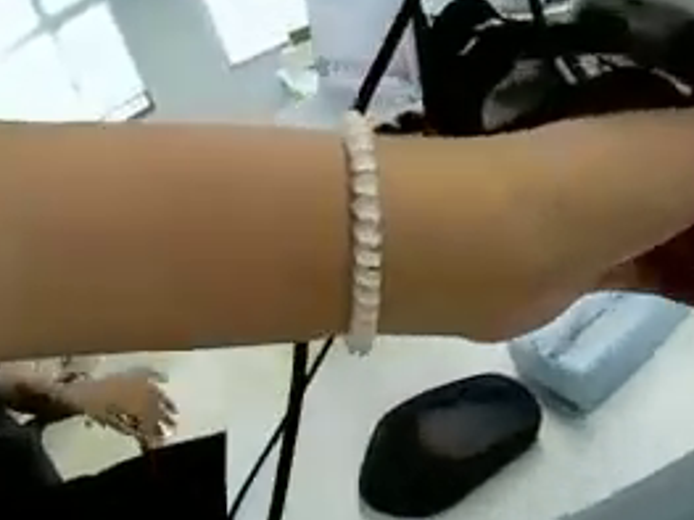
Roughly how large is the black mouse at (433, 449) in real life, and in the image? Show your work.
Actual size: about 10.2 cm
Edges: (364, 502), (520, 384)
Apparent size = sqrt((520 - 364)^2 + (502 - 384)^2) = 196 px
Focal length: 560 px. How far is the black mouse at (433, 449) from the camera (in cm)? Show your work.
Depth = focal length * actual size / apparent size = 560 * 10.2 / 196 = 29.1 cm
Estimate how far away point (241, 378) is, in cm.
42.5
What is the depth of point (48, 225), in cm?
9.3
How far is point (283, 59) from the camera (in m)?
3.73
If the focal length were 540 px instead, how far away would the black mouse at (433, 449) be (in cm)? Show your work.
Depth = focal length * actual size / apparent size = 540 * 10.2 / 196 = 28.1 cm
